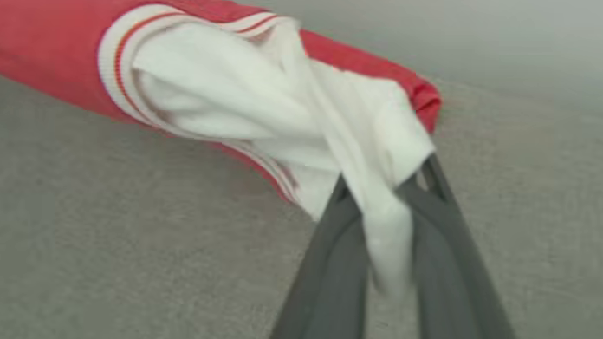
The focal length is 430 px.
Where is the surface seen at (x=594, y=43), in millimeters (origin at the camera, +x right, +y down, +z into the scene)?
(272, -115, 341)

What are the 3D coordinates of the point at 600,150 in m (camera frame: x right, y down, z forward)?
(0.213, -0.011, 0.270)

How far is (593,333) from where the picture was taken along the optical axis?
208mm

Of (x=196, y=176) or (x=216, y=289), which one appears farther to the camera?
(x=196, y=176)

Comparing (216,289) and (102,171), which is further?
(102,171)

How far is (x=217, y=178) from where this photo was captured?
0.927 ft

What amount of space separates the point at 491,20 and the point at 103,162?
34.1 cm

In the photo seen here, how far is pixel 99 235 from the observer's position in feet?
0.887

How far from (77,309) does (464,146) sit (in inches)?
9.54

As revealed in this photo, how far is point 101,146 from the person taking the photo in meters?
0.307

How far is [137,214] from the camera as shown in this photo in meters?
0.275

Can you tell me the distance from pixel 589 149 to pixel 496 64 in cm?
16.9

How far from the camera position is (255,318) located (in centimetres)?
23.4

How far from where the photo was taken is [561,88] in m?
0.399

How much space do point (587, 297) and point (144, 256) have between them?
9.71 inches

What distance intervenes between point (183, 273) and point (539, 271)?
197 mm

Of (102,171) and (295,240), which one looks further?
(102,171)

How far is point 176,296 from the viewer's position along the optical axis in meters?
0.245

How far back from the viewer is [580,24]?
0.332 metres

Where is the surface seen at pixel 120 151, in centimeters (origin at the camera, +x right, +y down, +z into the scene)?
(-11.6, -1.4, 30.3)

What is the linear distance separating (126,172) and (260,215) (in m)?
0.093
